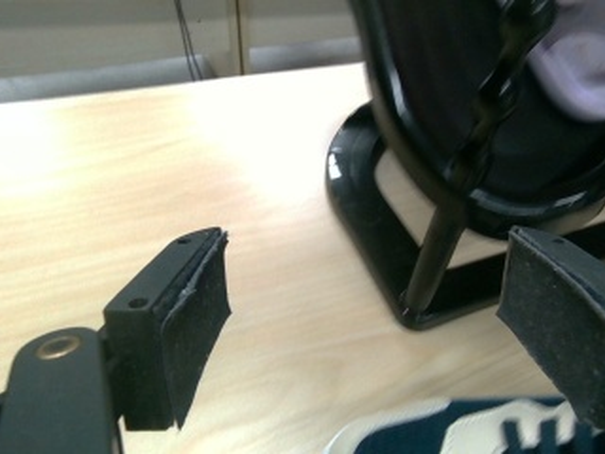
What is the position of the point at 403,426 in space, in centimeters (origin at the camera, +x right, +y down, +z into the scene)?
(4.1, 8.0, 16.2)

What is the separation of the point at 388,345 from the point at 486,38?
0.18 metres

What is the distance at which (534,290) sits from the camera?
7.9 cm

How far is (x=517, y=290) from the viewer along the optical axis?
8.5 centimetres

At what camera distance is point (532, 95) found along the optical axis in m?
0.20

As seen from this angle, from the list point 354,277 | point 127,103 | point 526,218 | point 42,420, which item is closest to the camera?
point 42,420

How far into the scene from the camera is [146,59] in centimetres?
132.9

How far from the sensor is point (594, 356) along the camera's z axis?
64 mm

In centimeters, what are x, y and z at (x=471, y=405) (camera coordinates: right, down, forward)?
(7.0, 7.4, 16.5)

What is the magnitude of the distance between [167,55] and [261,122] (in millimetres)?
1126

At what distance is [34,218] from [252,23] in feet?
4.36

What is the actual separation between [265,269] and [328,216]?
6.6cm

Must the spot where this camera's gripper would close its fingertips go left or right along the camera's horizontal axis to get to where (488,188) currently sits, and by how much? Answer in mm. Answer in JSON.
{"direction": "right", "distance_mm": 65}

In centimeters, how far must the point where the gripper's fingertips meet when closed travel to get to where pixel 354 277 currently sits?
15.9

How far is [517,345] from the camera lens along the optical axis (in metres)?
0.24

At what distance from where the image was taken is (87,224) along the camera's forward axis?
0.967 feet

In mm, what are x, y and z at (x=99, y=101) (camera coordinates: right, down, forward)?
(-196, -122, 406)

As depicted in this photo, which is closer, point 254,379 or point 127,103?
point 254,379

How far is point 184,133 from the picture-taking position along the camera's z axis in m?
0.37

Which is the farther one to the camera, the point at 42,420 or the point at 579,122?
the point at 579,122

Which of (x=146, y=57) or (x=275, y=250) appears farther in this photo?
(x=146, y=57)

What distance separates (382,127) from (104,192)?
226mm

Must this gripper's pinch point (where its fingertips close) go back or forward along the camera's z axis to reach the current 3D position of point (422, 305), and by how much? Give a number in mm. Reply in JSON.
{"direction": "forward", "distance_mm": 120}

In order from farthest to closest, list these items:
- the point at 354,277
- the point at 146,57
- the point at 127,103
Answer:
the point at 146,57
the point at 127,103
the point at 354,277

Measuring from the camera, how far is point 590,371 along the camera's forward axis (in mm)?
65

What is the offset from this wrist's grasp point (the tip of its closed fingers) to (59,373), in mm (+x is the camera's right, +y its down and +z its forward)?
(-49, 13, -55)

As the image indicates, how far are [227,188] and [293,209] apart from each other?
0.185 feet
